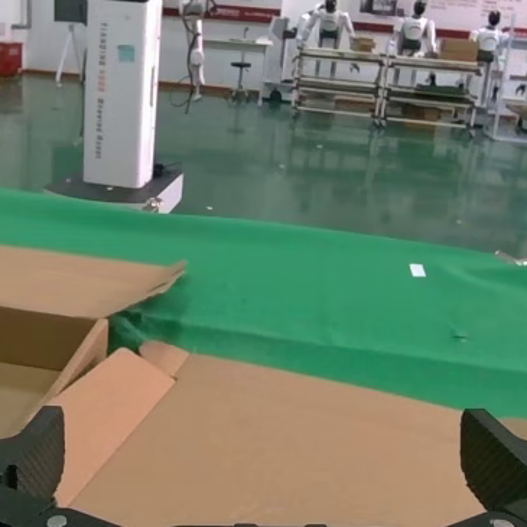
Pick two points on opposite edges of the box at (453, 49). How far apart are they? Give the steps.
Real span ≈ 37.1 cm
Endpoints: (440, 48), (476, 52)
Span in pixels = sqrt((476 - 440)^2 + (52 - 48)^2) = 36 px
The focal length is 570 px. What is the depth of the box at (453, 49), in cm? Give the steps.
Depth = focal length * real span / span in pixels = 570 * 37.1 / 36 = 587.4 cm
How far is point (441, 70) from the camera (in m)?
6.039
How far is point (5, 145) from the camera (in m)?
4.305
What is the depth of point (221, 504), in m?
0.323
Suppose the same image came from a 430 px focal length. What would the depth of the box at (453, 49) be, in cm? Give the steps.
Depth = focal length * real span / span in pixels = 430 * 37.1 / 36 = 443.1 cm
